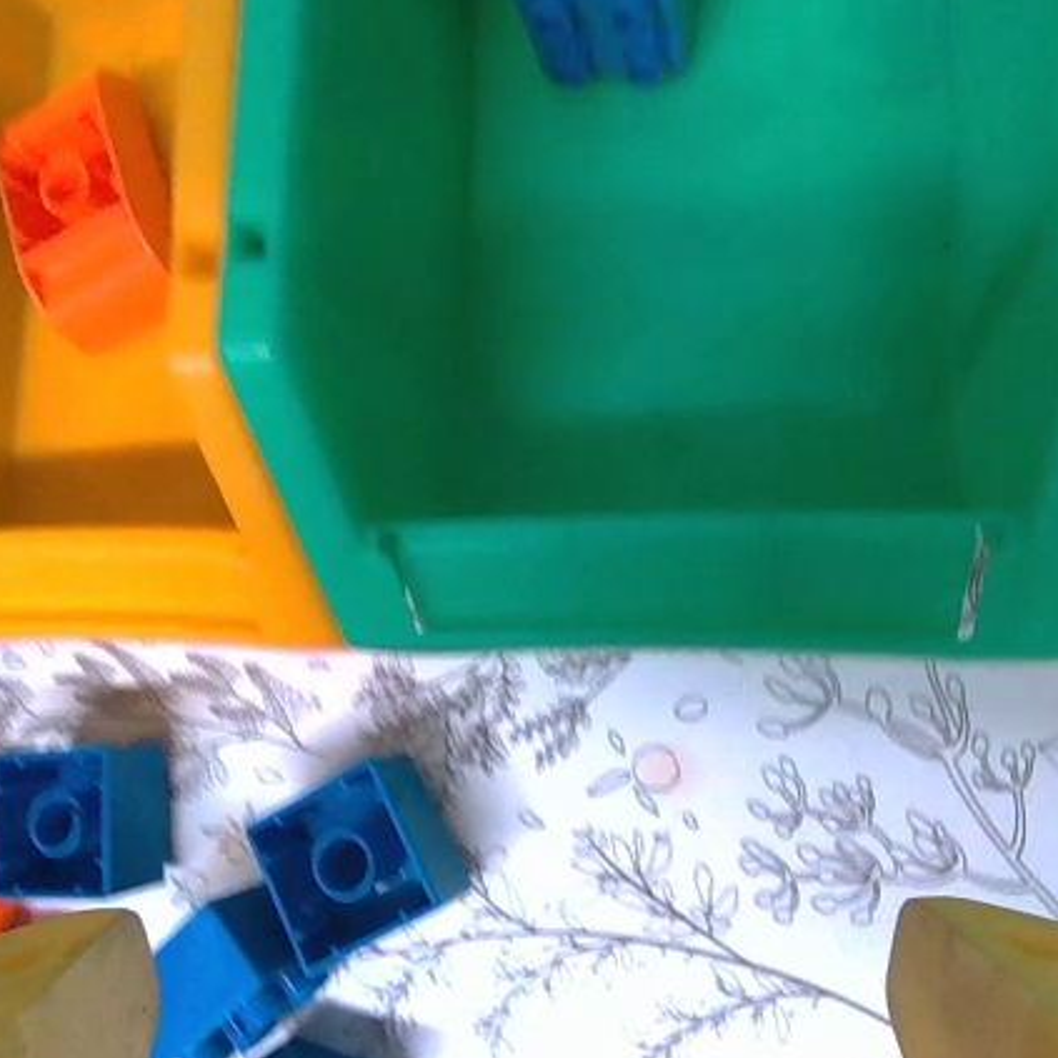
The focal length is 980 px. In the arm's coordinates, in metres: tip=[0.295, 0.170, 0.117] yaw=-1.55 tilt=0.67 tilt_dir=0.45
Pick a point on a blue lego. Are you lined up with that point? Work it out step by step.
Blue lego: at (599, 23)
Spot straight below the gripper: (684, 839)
Gap right in the image ≈ -0.006 m
Gap up in the image ≈ 0.160 m
Image right, in the arm's axes = (cos(yaw), sin(yaw)) = (cos(-1.55), sin(-1.55)) = (0.021, -1.000)
Image up, in the arm's axes = (-sin(yaw), cos(yaw)) = (1.000, 0.021)
Move = gap right * image right + gap up * image up = -0.006 * (0.021, -1.000) + 0.160 * (1.000, 0.021) = (0.160, 0.009) m
New position = tip + move = (0.295, 0.170) + (0.160, 0.009) = (0.455, 0.179) m
Length of the move = sqrt(0.160^2 + 0.009^2) = 0.160 m
Lined up (within 0.02 m)? 0.160 >= 0.02, so no
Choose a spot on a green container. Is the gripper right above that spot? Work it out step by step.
Green container: at (704, 303)
Spot straight below the gripper: (684, 839)
Gap right in the image ≈ 0.010 m
Gap up in the image ≈ 0.107 m
Image right, in the arm's axes = (cos(yaw), sin(yaw)) = (cos(-1.55), sin(-1.55)) = (0.021, -1.000)
Image up, in the arm's axes = (-sin(yaw), cos(yaw)) = (1.000, 0.021)
Move = gap right * image right + gap up * image up = 0.010 * (0.021, -1.000) + 0.107 * (1.000, 0.021) = (0.107, -0.008) m
New position = tip + move = (0.295, 0.170) + (0.107, -0.008) = (0.402, 0.162) m
Length of the move = sqrt(0.107^2 + (-0.008)^2) = 0.107 m
Lined up (within 0.02 m)? 0.107 >= 0.02, so no
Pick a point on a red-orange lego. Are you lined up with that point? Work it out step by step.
Red-orange lego: at (83, 203)
Spot straight below the gripper: (684, 839)
Gap right in the image ≈ -0.125 m
Gap up in the image ≈ 0.143 m
Image right, in the arm's axes = (cos(yaw), sin(yaw)) = (cos(-1.55), sin(-1.55)) = (0.021, -1.000)
Image up, in the arm's axes = (-sin(yaw), cos(yaw)) = (1.000, 0.021)
Move = gap right * image right + gap up * image up = -0.125 * (0.021, -1.000) + 0.143 * (1.000, 0.021) = (0.140, 0.128) m
New position = tip + move = (0.295, 0.170) + (0.140, 0.128) = (0.435, 0.298) m
Length of the move = sqrt(0.140^2 + 0.128^2) = 0.190 m
Lined up (within 0.02 m)? 0.190 >= 0.02, so no
